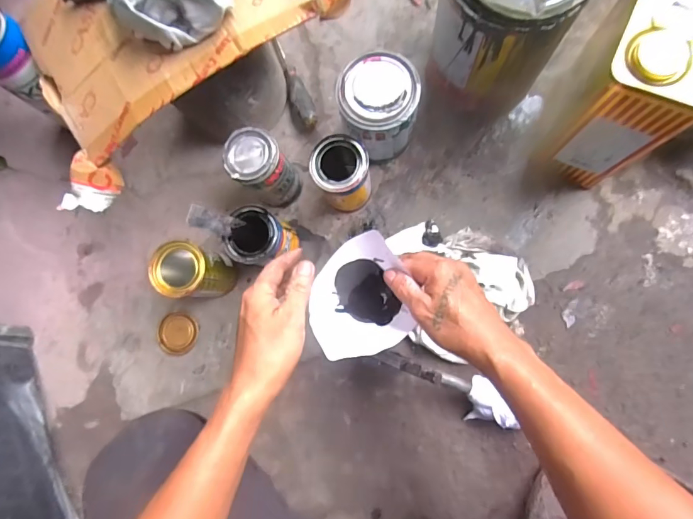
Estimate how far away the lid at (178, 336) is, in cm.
64.4
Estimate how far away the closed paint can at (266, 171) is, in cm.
59.1
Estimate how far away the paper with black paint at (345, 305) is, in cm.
45.0
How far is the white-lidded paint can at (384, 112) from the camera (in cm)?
58.2
